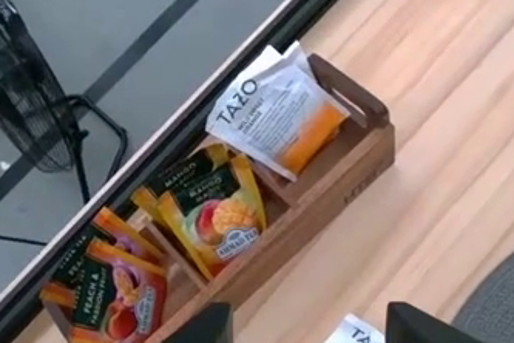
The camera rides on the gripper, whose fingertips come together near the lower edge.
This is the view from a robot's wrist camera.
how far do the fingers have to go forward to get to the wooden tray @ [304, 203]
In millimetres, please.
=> approximately 206 millimetres
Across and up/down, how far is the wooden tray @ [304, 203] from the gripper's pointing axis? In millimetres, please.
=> 13 millimetres to the right, then 29 millimetres down
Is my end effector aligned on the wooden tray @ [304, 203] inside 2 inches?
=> yep
